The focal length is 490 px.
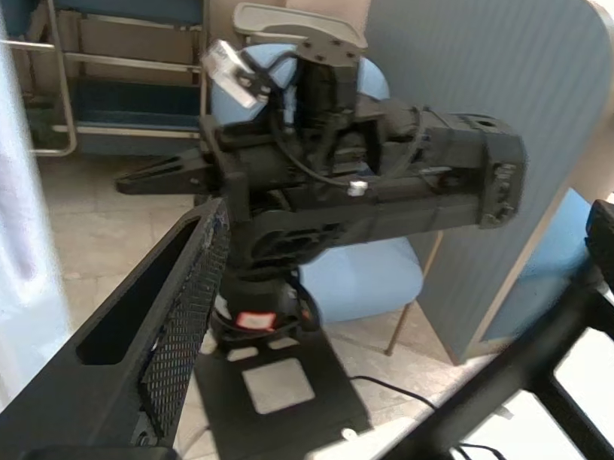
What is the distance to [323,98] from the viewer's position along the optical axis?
425 mm

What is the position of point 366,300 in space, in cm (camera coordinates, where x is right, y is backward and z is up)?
(15.2, -123.8, -17.8)

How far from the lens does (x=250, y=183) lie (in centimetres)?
45.3

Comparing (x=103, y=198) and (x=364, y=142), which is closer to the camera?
(x=364, y=142)

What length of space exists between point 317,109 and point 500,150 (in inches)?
9.25

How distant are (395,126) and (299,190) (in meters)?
0.113

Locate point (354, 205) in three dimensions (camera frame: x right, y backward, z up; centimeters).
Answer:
(5.0, -51.3, 2.6)

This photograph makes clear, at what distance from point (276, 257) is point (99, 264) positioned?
140.8 cm

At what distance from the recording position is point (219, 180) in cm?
44.3

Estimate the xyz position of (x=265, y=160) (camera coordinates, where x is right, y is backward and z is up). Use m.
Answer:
(-0.036, -0.453, 0.063)

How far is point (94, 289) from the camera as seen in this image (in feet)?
5.439

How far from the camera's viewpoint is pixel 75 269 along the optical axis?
67.20 inches

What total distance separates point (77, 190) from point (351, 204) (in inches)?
67.52

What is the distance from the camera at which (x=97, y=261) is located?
1.752m

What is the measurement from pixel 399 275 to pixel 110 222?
116.4cm

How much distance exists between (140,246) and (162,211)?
0.689ft

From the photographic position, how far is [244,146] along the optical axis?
1.478 ft

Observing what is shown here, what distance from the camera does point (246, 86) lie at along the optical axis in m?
0.392

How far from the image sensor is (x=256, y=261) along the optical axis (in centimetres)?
50.0

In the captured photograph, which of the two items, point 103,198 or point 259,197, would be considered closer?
point 259,197
